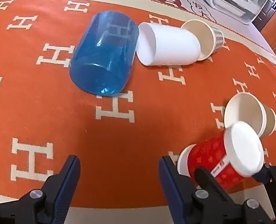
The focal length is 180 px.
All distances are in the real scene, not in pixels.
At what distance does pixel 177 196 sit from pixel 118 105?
155 millimetres

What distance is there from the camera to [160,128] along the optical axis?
22.6cm

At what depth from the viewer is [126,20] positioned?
219 mm

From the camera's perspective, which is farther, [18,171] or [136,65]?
[136,65]

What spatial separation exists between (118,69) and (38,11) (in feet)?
0.761

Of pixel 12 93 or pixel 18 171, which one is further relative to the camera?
pixel 12 93

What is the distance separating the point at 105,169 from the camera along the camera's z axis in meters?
0.179

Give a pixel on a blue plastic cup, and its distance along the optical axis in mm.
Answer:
(104, 55), 186 mm

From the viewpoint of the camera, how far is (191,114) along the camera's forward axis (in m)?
0.254

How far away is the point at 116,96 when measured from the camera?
22.8 cm

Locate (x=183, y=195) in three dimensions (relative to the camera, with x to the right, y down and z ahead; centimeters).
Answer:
(2.3, 4.2, 8.2)

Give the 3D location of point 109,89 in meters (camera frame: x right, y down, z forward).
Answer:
(-0.032, -0.026, 0.206)

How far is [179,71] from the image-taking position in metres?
0.292

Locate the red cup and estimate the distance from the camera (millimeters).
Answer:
(219,161), 152 millimeters

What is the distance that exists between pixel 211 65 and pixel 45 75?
0.303 meters

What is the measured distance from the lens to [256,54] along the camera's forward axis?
48.1cm

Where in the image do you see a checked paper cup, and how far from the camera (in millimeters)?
[207,42], 283 millimeters

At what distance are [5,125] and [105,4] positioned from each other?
0.317 metres

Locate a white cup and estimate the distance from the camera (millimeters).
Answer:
(169,49), 242 millimeters

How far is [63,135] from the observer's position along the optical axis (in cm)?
18.1
